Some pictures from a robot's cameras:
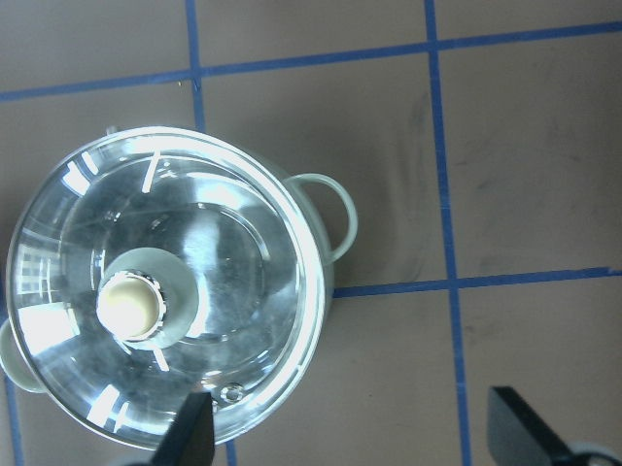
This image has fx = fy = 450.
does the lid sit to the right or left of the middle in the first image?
left

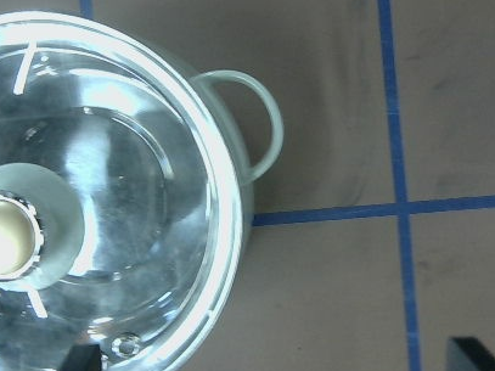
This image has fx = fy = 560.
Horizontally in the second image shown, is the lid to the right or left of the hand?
left

